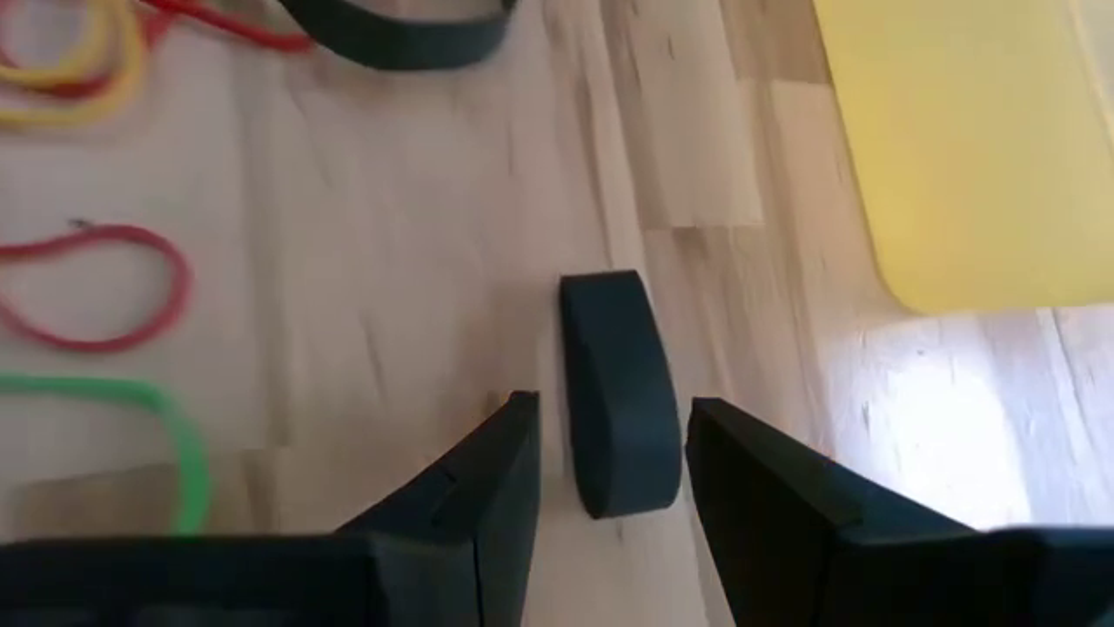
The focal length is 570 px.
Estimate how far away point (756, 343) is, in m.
0.157
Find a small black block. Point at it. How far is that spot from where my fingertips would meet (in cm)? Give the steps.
Where the fingertips would meet: at (621, 411), depth ≈ 10.9 cm
Small black block: at (620, 418), depth ≈ 11.7 cm
Ahead = object depth - fingertip depth = 11.7 - 10.9 = 0.8 cm
Right of the fingertips ≈ 0.1 cm
Down from the fingertips ≈ 0.3 cm
Straight-line distance = √(ahead² + right² + down²) = √(0.8² + 0.1² + 0.3²) = 0.9 cm
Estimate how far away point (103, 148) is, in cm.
10.9
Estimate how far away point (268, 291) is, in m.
0.115
